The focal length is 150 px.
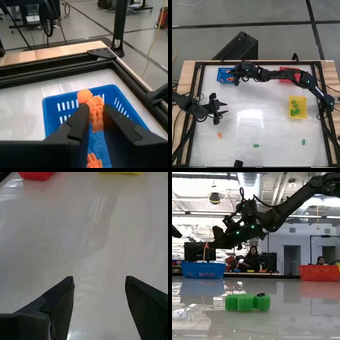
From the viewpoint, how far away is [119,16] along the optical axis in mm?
1915

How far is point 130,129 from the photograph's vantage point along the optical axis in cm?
6.8

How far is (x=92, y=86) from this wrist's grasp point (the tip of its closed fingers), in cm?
22.0

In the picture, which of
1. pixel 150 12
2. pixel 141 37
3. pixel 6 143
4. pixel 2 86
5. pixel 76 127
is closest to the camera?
pixel 6 143

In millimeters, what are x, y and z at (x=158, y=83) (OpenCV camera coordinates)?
(801, -2, 1641)

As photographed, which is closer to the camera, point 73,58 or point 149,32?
point 73,58

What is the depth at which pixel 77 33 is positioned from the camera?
2.829 meters

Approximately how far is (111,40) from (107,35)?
8.13 inches

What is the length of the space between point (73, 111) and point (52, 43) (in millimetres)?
2447

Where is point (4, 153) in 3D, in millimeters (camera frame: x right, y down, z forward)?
(-19, 17, 36)

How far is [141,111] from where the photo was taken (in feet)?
0.880

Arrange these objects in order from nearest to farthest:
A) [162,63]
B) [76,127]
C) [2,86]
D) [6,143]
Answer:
[6,143], [76,127], [2,86], [162,63]

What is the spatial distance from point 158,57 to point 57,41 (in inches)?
62.44

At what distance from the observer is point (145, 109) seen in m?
0.271

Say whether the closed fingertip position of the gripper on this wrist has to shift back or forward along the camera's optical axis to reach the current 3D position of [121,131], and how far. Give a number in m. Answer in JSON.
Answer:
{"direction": "back", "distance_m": 0.042}

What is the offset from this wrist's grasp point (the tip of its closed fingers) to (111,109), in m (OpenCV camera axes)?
(0.009, -0.003, -0.013)

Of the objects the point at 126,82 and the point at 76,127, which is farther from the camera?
the point at 126,82

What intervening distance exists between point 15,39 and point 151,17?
2.994 meters

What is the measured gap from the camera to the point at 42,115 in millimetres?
269

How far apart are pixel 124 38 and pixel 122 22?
802mm

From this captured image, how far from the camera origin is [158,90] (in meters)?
0.267

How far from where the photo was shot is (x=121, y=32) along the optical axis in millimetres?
2046

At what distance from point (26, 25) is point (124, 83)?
330.9 centimetres

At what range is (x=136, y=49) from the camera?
2.334 m

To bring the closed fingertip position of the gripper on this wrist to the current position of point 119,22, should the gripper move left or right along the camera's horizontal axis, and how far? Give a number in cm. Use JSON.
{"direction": "right", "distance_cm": 44.3}

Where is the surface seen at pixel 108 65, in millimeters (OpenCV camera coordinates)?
(60, -47, 378)

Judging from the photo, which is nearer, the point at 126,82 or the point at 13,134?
the point at 13,134
